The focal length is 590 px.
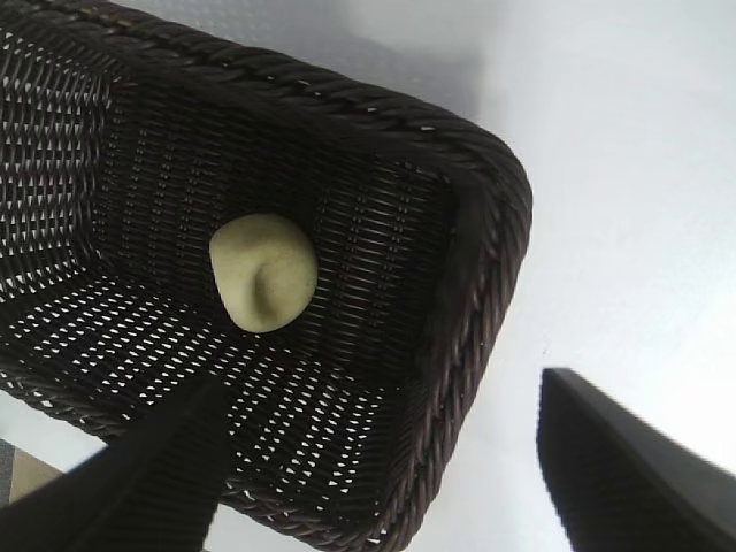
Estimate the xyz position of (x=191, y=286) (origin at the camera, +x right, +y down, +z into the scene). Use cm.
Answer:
(-10.8, 1.4, 35.2)

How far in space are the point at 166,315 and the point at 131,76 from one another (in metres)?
0.14

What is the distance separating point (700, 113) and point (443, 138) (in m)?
0.15

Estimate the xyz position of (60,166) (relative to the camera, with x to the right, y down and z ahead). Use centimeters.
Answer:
(-17.9, -5.6, 34.3)

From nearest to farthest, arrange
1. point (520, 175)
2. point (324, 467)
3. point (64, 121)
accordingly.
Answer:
1. point (520, 175)
2. point (324, 467)
3. point (64, 121)

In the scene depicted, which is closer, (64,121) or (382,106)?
(382,106)

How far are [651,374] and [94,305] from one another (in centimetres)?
30.5

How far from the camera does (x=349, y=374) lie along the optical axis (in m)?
0.33

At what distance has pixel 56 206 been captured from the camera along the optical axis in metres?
0.35

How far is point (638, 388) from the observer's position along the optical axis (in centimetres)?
29.5

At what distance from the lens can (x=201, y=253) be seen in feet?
1.14

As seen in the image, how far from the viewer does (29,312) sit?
1.082 ft

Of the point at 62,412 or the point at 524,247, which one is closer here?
the point at 524,247

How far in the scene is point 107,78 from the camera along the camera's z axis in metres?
0.34

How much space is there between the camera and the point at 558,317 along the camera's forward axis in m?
0.30

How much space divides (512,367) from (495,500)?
76 millimetres

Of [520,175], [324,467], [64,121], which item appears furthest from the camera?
[64,121]

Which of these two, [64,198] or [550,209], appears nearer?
[550,209]

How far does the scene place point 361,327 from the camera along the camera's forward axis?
0.33 m

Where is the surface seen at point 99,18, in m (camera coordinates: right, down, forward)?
(-0.108, -0.097, 0.236)

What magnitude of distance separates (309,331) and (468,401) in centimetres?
13.6

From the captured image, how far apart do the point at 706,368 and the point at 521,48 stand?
178 millimetres

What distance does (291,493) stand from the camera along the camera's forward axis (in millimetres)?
262
